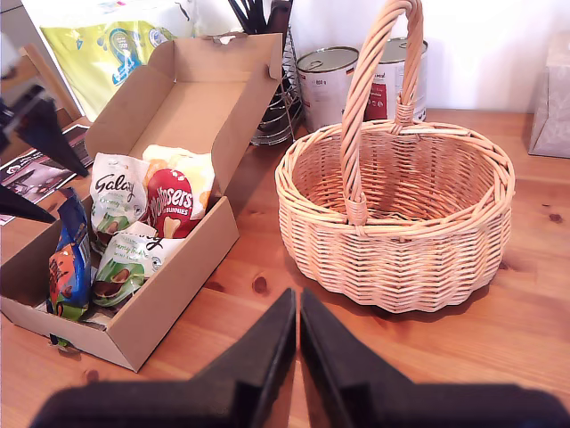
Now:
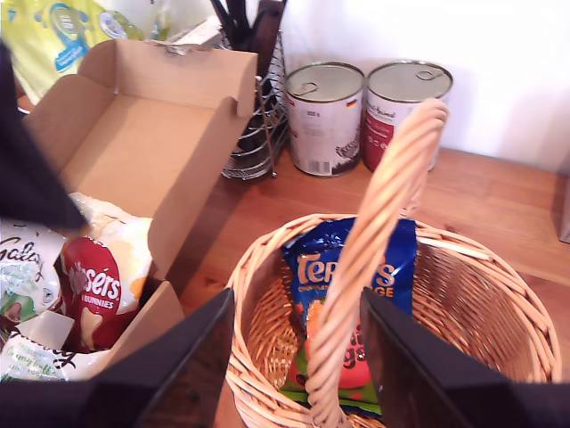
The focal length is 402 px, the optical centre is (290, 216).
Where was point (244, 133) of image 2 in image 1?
[271, 103]
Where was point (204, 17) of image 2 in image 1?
[227, 29]
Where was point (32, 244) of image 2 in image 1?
[123, 176]
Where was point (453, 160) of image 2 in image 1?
[440, 114]
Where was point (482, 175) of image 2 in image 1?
[464, 121]
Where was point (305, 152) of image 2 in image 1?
[317, 118]
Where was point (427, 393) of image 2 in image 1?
on the gripper
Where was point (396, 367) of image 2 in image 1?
on the gripper
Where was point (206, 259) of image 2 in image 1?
[248, 199]
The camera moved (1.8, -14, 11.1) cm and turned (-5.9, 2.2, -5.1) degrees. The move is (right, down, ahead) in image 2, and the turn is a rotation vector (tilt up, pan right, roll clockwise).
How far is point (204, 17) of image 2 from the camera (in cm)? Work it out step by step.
Match in image 1: (227, 29)
Lens distortion: small
Without the rotation = (227, 29) rotated by (5.9, -2.2, 5.1) degrees = (227, -31)
Disparity in y = -31 - 17 = -48 px
Pixels from centre = -31 - 216 = -247 px
Depth = (focal length * move down - pixels from centre * move ahead) / disparity = (402 * (-14) - (-247) * 11.1) / (-48) = (-5628 - (-2741.7)) / (-48) = -2886.3 / (-48) = 60.1 cm
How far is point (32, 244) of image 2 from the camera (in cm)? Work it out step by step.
Match in image 1: (123, 176)
Lens distortion: small
Without the rotation = (123, 176) rotated by (5.9, -2.2, 5.1) degrees = (108, 117)
Disparity in y = 117 - 244 = -127 px
Pixels from centre = 117 - 216 = -99 px
Depth = (focal length * move down - pixels from centre * move ahead) / disparity = (402 * (-14) - (-99) * 11.1) / (-127) = (-5628 - (-1098.9)) / (-127) = -4529.1 / (-127) = 35.7 cm
